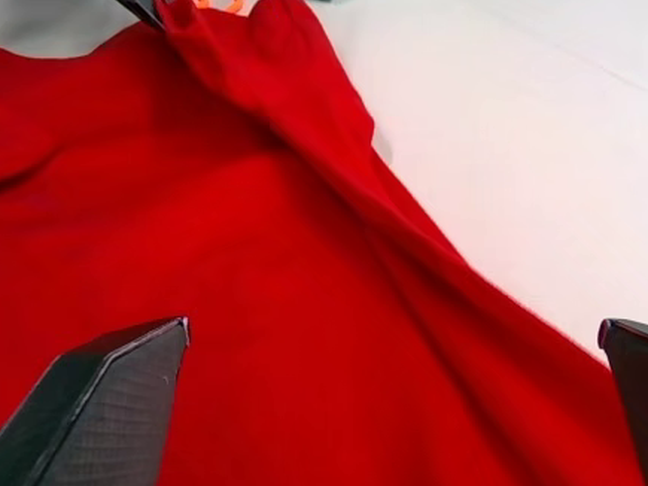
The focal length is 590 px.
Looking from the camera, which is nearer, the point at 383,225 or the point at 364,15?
the point at 383,225

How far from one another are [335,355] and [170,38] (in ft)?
0.604

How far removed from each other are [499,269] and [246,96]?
13.4cm

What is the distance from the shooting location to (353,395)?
0.589ft

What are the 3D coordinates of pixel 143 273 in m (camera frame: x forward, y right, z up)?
(0.209, -0.063, -0.011)

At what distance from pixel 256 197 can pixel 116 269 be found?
0.193ft

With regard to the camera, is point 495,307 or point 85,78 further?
point 85,78

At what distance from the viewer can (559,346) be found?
179mm

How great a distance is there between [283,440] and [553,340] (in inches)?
3.53

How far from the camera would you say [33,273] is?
20.6 cm

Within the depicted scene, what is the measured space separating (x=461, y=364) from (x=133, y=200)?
0.141 metres

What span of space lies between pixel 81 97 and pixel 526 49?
10.27 inches

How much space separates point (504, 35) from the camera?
15.16 inches

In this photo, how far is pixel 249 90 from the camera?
10.51 inches

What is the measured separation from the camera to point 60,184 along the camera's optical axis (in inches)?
9.62

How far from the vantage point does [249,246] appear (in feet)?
0.720

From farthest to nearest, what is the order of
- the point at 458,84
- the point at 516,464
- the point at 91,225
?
the point at 458,84, the point at 91,225, the point at 516,464

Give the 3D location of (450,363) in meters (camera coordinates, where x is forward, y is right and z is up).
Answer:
(0.185, 0.041, -0.039)

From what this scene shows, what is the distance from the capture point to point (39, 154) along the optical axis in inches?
9.89

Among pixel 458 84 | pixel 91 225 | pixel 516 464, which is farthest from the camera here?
pixel 458 84

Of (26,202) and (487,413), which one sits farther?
(26,202)

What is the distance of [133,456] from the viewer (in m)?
0.078

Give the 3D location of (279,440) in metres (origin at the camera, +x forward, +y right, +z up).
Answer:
(0.167, -0.013, -0.057)
